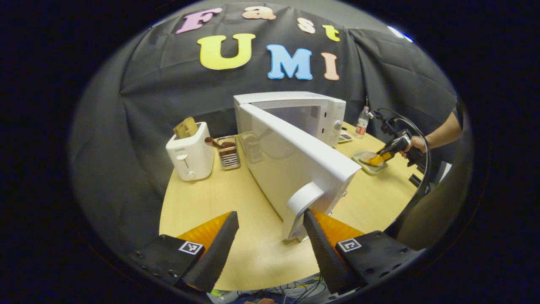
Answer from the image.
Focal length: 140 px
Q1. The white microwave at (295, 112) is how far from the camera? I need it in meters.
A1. 0.60 m

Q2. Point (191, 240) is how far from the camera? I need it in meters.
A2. 0.07 m

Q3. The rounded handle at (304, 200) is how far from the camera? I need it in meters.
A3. 0.14 m

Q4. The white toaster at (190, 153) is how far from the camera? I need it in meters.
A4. 0.38 m

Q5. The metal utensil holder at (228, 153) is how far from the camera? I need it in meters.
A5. 0.47 m

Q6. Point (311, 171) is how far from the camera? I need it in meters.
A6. 0.15 m

